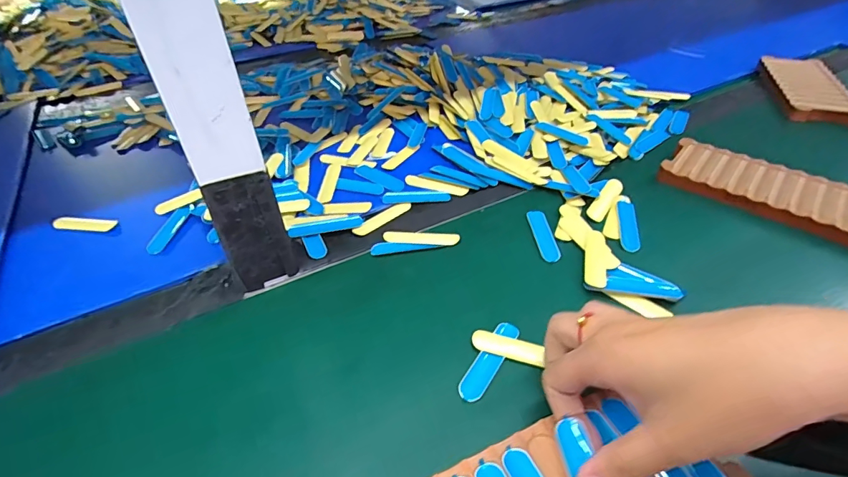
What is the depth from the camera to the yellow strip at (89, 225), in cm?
39.6
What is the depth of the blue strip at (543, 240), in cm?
36.2
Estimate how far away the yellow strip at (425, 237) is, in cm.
36.0
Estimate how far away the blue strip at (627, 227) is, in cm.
36.9
